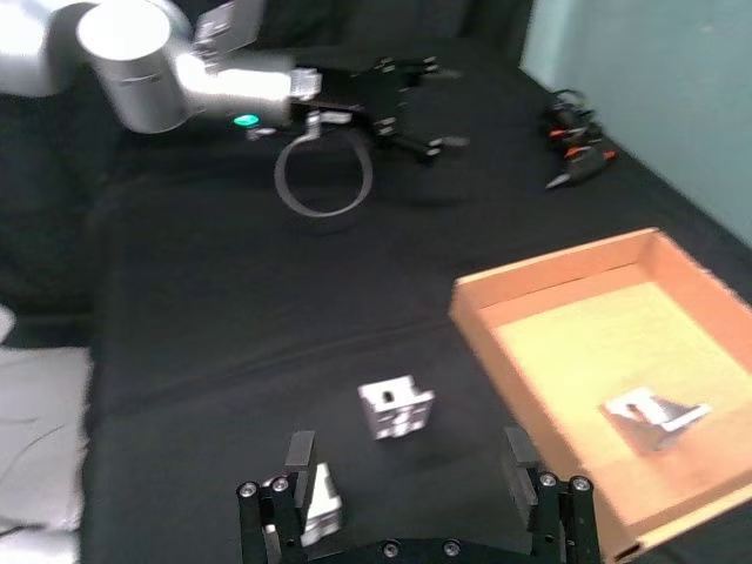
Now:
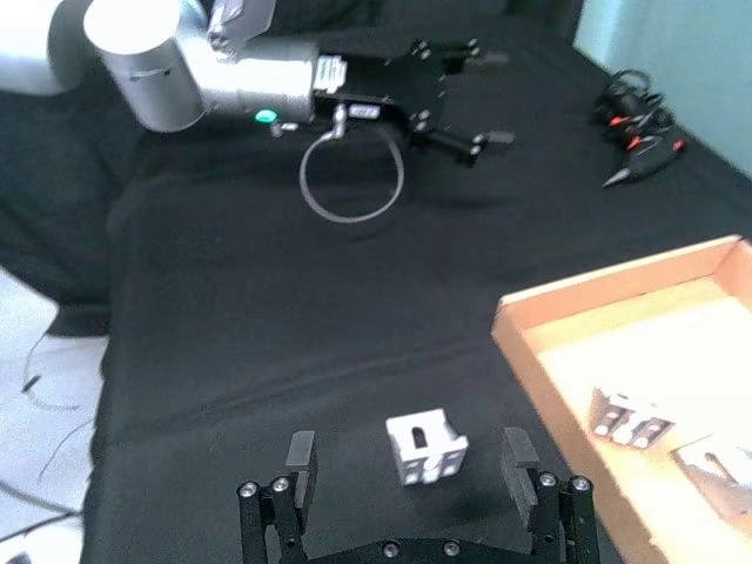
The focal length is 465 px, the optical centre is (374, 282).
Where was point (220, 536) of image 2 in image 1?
[213, 490]
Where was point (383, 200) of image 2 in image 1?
[352, 198]
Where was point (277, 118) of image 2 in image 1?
[258, 121]
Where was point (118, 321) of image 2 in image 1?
[104, 310]
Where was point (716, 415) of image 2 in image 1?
[637, 375]
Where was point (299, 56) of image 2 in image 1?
[277, 68]
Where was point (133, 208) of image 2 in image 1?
[114, 207]
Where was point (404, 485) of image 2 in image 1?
[377, 440]
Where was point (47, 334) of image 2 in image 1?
[3, 346]
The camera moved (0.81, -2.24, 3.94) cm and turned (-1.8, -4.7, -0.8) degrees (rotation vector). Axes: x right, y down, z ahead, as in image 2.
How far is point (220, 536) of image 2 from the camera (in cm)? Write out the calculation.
Same point in image 1: (213, 490)
Lens distortion: small
Without the rotation = (213, 490) rotated by (1.8, 4.7, 0.8) degrees = (254, 466)
Parallax in y = 466 − 536 = -70 px
Pixels from centre = 466 − 282 = 184 px
Depth = (focal length × move down − pixels from centre × move ahead) ÷ parallax = (465 × (-2.24) − 184 × 3.94) ÷ (-70) = (-1041.6 − 724.96) ÷ (-70) = -1766.56 ÷ (-70) = 25.2 cm
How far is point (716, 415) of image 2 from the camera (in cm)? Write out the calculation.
Same point in image 1: (637, 375)
Lens distortion: small
Without the rotation = (637, 375) rotated by (1.8, 4.7, 0.8) degrees = (687, 368)
Parallax in y = 368 − 415 = -47 px
Pixels from centre = 368 − 282 = 86 px
Depth = (focal length × move down − pixels from centre × move ahead) ÷ parallax = (465 × (-2.24) − 86 × 3.94) ÷ (-47) = (-1041.6 − 338.84) ÷ (-47) = -1380.44 ÷ (-47) = 29.4 cm
